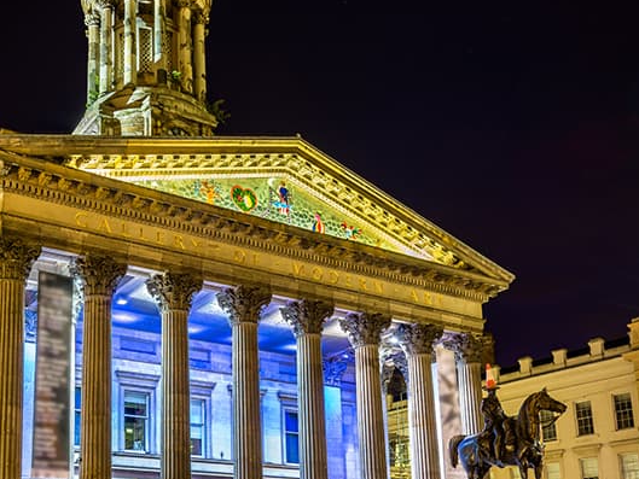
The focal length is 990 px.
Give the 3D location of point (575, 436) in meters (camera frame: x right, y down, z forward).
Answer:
(14.12, 10.91, 56.15)

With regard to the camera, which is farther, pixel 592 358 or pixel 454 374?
pixel 592 358

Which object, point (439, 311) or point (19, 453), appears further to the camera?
point (439, 311)

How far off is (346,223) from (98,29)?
1943 cm

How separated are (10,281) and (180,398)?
6.36 meters

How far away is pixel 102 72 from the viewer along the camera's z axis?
47.0m

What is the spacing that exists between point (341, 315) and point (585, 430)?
24.4 meters

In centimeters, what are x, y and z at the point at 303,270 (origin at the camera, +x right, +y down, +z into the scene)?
(-57, 112, 3536)

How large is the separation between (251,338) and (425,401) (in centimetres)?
815

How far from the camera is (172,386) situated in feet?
99.1

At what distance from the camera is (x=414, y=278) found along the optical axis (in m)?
39.0

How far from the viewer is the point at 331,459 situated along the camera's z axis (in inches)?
1623

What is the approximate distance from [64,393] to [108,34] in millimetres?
24983

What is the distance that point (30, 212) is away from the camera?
1118 inches

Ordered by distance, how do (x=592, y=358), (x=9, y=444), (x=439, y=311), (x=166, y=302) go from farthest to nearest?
(x=592, y=358) > (x=439, y=311) > (x=166, y=302) > (x=9, y=444)

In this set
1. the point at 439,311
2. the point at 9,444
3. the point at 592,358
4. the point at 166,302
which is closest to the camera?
the point at 9,444

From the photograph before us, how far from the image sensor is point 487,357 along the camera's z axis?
40663 millimetres

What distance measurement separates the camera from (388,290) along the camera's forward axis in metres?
38.0

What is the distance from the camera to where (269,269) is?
34289mm

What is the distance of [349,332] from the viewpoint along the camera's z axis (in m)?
36.9

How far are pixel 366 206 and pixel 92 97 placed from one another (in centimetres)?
1670

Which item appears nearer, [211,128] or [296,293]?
[296,293]

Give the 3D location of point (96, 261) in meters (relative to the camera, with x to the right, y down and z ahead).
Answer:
(-6.76, 0.66, 29.47)
